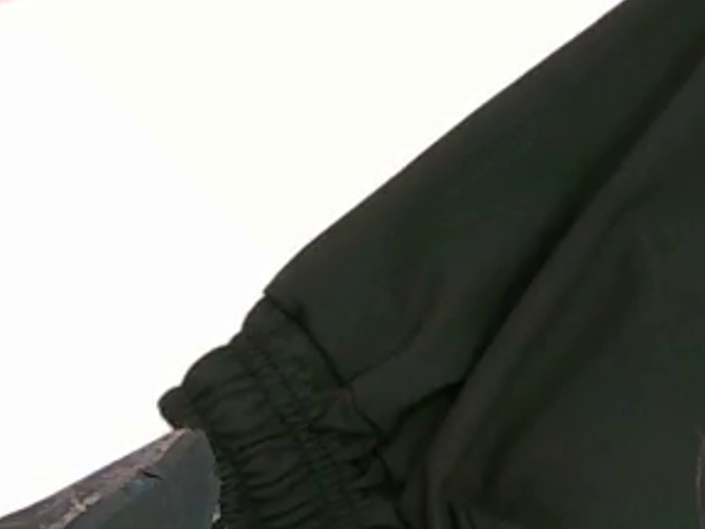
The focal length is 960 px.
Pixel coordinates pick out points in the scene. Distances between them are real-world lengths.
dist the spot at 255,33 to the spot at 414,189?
Approximately 3.8 in.
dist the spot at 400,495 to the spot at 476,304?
Approximately 2.6 in.
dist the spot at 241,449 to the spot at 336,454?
Approximately 1.1 in.
